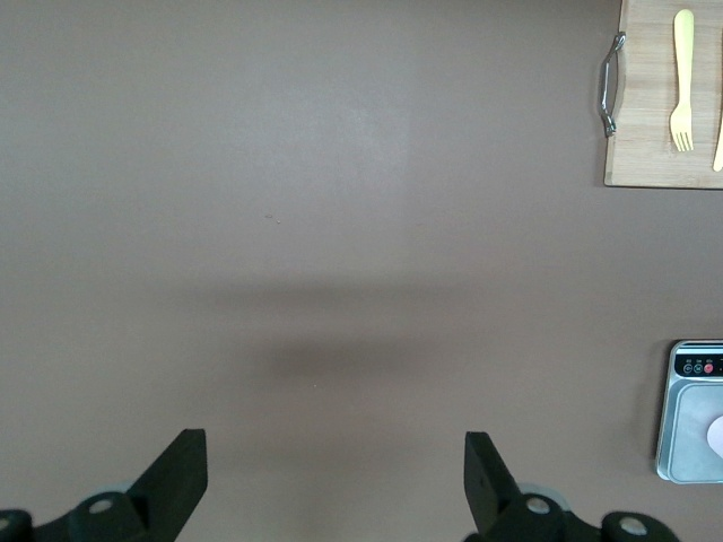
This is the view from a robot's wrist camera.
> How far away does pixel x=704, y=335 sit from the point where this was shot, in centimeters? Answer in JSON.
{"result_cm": 59.0}
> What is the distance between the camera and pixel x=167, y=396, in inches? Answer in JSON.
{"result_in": 22.0}
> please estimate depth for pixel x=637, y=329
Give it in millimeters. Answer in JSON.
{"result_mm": 583}
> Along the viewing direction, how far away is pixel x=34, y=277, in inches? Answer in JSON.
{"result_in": 20.5}
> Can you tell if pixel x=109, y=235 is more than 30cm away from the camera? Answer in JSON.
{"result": true}
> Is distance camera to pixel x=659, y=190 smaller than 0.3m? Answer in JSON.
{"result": false}
